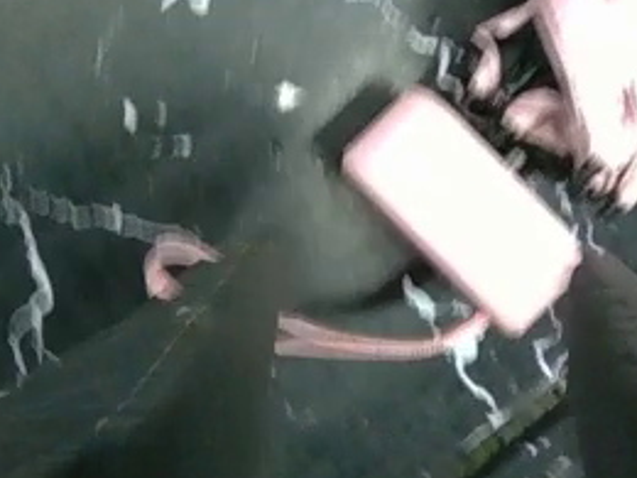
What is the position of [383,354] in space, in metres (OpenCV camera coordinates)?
(0.016, 0.027, 0.254)

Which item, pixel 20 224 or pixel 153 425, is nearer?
pixel 153 425

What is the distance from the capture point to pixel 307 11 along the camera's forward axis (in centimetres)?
23.6

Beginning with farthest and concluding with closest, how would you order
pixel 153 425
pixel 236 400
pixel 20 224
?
pixel 20 224 > pixel 236 400 > pixel 153 425

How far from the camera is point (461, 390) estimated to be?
0.263m

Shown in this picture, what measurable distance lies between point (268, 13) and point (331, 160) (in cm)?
3.6

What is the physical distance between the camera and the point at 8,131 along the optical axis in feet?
0.752

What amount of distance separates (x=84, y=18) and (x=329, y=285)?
0.081m

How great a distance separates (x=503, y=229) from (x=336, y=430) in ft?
0.231

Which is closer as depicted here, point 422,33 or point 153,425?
point 153,425

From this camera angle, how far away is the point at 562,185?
0.255 meters

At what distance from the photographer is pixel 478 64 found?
0.231 m

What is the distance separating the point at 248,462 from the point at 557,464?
0.171 m

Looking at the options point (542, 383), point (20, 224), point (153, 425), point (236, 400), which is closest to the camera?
point (153, 425)

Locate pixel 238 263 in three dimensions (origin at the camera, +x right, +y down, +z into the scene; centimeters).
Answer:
(-0.9, 0.3, 12.9)

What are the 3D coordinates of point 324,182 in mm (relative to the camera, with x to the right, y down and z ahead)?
(2, -13, 245)

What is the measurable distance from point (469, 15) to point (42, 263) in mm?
110

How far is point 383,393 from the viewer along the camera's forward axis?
0.850ft

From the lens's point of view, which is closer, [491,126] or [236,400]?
[236,400]

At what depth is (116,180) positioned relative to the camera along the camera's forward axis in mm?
236

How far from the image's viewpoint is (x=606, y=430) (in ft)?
0.331

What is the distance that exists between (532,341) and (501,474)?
0.035 metres

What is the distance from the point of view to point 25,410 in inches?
3.59
